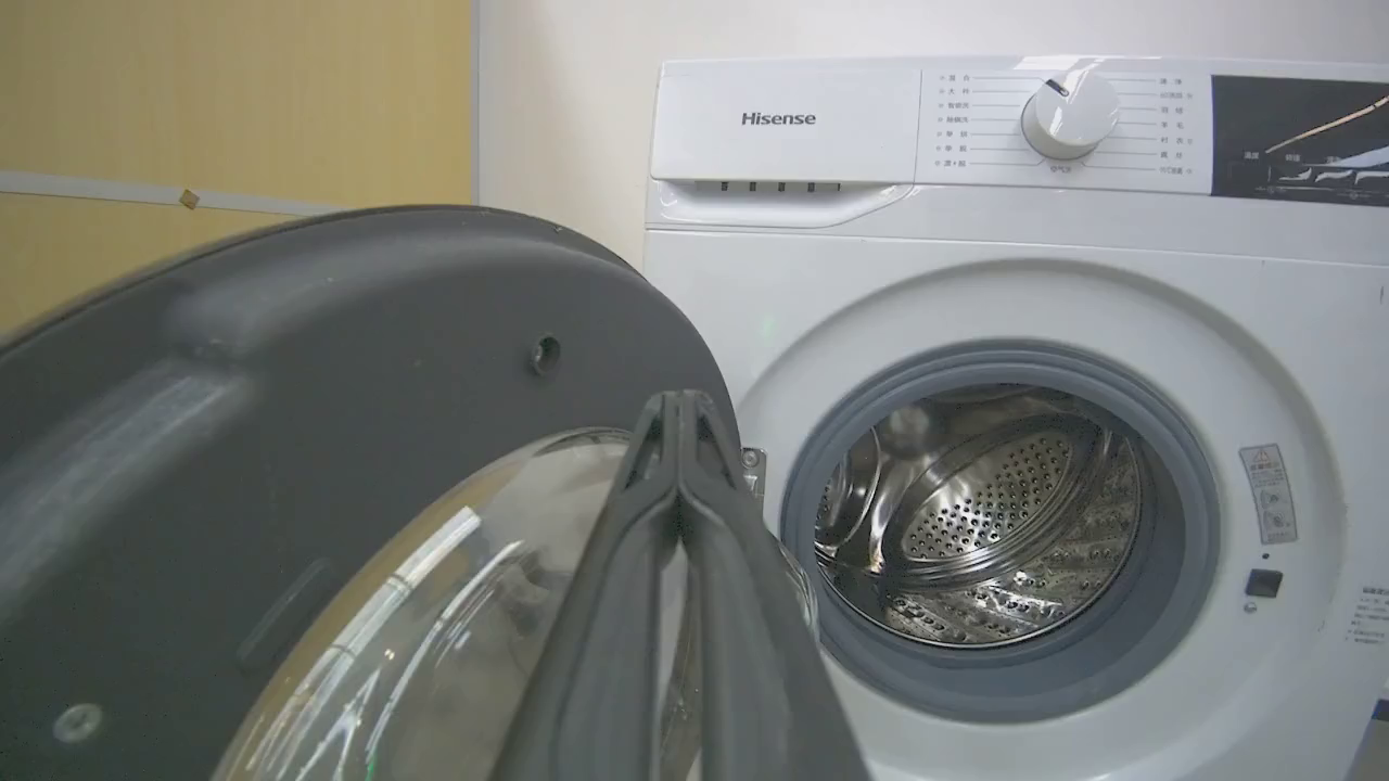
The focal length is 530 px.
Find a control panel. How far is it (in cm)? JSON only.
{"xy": [977, 119], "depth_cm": 37.6}
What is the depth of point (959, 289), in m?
0.396
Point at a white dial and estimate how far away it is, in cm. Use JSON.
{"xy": [1068, 114], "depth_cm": 35.3}
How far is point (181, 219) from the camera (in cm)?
56.7
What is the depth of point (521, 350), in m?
0.199
